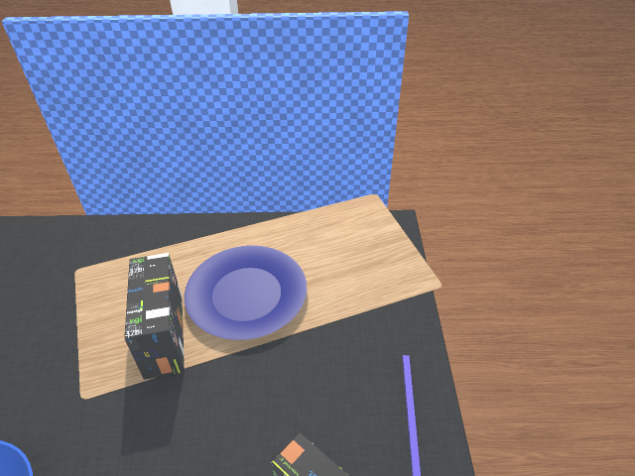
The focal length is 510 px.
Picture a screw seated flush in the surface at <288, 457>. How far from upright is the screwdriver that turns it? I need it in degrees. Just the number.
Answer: 0
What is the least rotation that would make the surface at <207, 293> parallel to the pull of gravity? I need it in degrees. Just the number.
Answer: 67
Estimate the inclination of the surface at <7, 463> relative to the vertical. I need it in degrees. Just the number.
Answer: 43
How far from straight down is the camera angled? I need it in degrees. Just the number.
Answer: 46
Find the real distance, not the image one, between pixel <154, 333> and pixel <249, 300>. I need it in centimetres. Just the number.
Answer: 17
